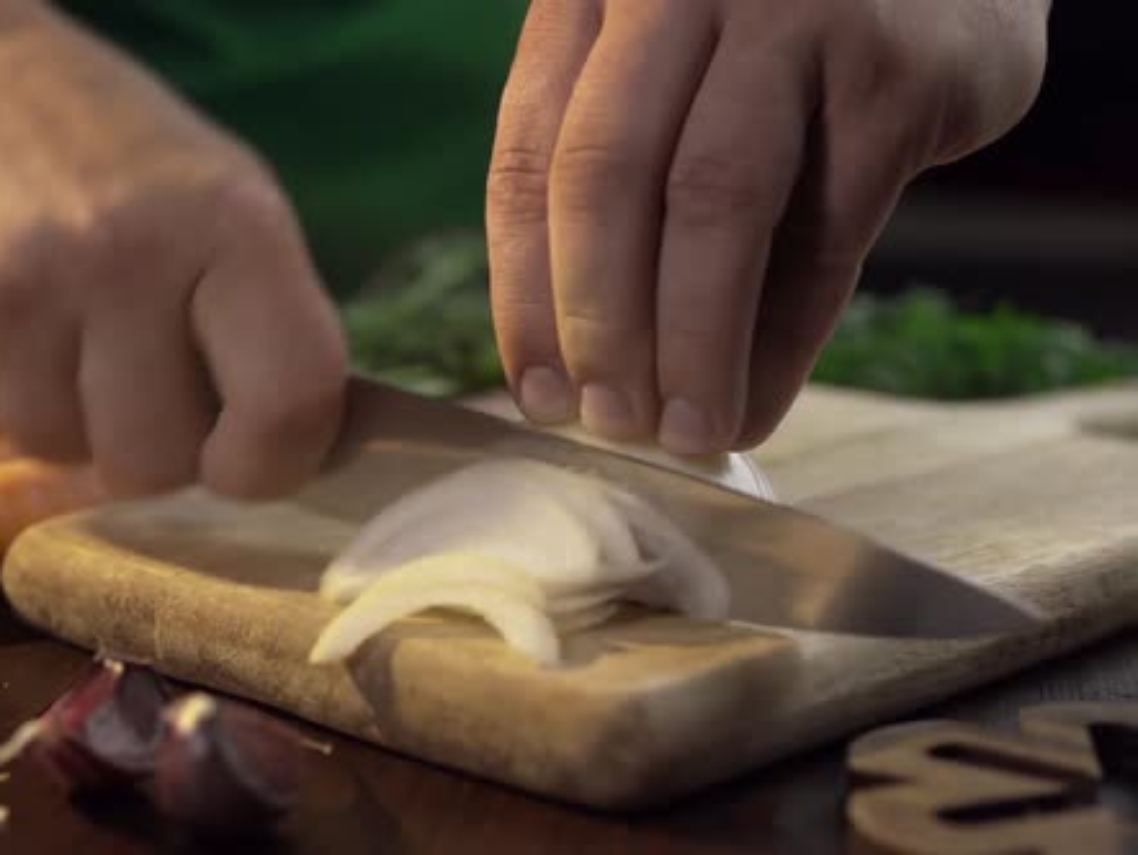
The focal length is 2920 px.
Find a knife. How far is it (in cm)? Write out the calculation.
Position in the image: (709, 513)
Opposite edges: (343, 431), (1033, 627)
Size in the image = sqrt((1033 - 343)**2 + (627 - 431)**2) = 717 px
True size ~ 16.5 cm
Depth = focal length * true size / size in the image = 2920 * 16.5 / 717 = 67.2 cm
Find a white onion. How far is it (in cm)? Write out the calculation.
Position in the image: (513, 557)
Opposite edges: (328, 567), (699, 552)
Size in the image = sqrt((699 - 328)**2 + (567 - 552)**2) = 371 px
True size ~ 8.5 cm
Depth = focal length * true size / size in the image = 2920 * 8.5 / 371 = 66.9 cm
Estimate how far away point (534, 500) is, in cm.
68.3
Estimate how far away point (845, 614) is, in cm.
65.5
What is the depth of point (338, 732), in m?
0.667
